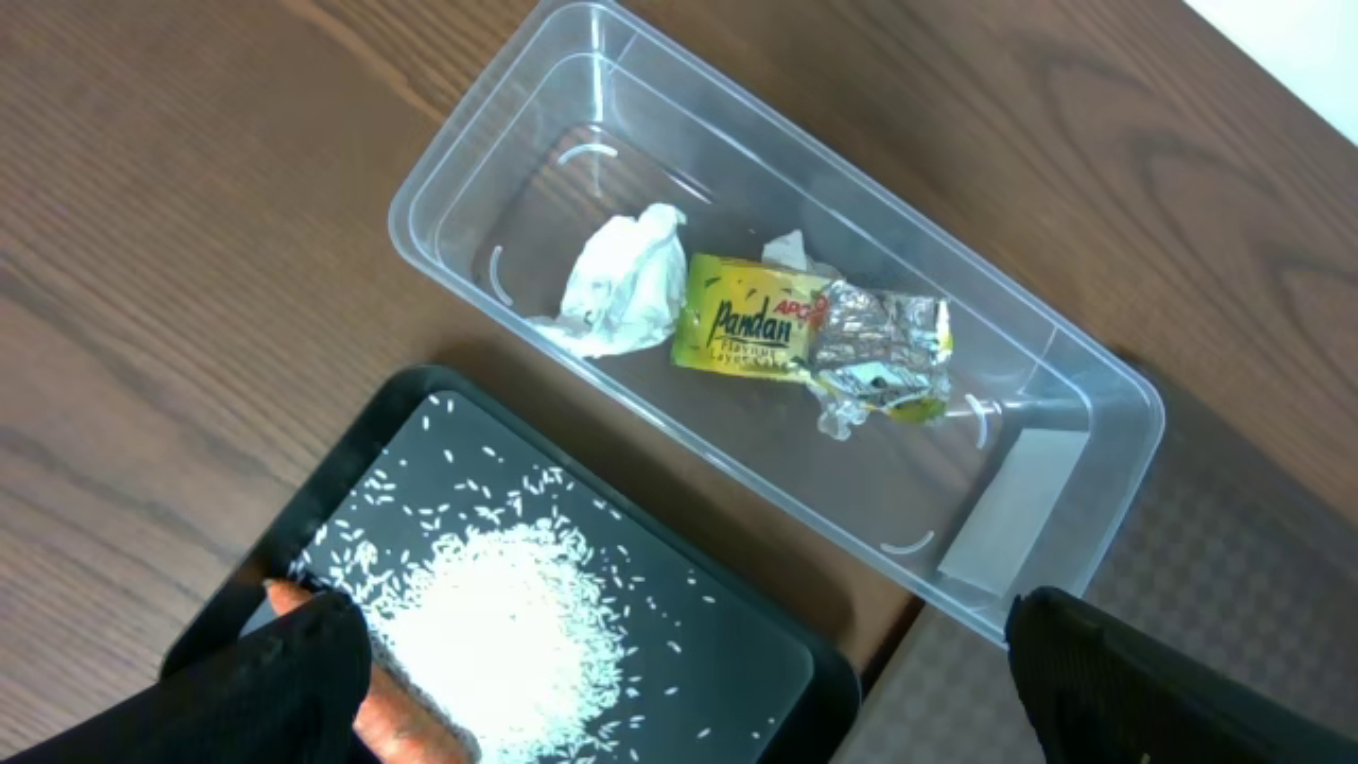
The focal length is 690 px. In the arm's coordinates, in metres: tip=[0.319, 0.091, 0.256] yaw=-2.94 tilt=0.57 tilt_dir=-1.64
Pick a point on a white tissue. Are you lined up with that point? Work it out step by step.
White tissue: pixel (624, 287)
Spot straight below the gripper: (595, 493)
Error right in the picture ≈ 0.009 m
Error up in the picture ≈ 0.099 m
Picture right, in the arm's axes = (cos(yaw), sin(yaw)) = (cos(-2.94), sin(-2.94)) = (-0.980, -0.200)
Picture up, in the arm's axes = (-sin(yaw), cos(yaw)) = (0.200, -0.980)
Move = error right × picture right + error up × picture up = 0.009 × (-0.980, -0.200) + 0.099 × (0.200, -0.980) = (0.011, -0.099) m
New position = tip + move = (0.319, 0.091) + (0.011, -0.099) = (0.330, -0.008) m
Distance to move = √(0.011² + (-0.099)²) = 0.100 m
Lined up (within 0.02 m)? 0.100 ≥ 0.02, so no
